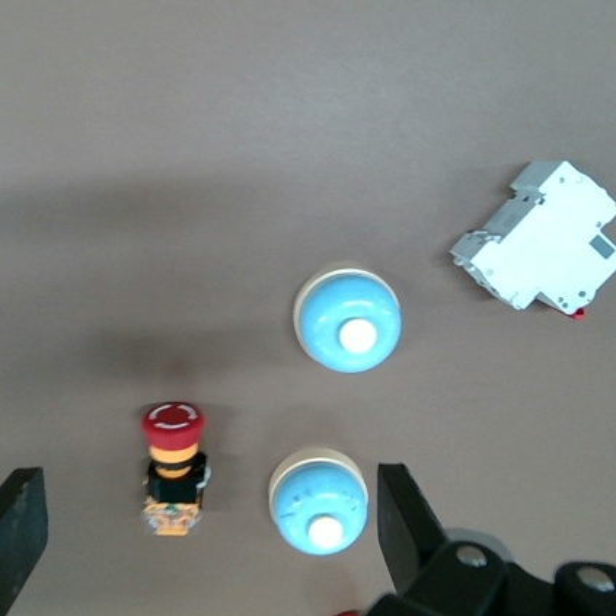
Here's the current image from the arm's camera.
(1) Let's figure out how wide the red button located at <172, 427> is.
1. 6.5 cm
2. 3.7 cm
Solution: 2.
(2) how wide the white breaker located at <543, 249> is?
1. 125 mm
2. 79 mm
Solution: 2.
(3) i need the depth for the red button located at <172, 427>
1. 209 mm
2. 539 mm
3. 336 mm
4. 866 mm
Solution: 3.
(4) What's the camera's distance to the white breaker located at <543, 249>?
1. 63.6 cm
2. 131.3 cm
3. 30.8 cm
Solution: 3.
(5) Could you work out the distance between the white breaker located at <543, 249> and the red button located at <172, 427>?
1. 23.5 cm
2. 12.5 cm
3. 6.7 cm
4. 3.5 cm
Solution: 1.
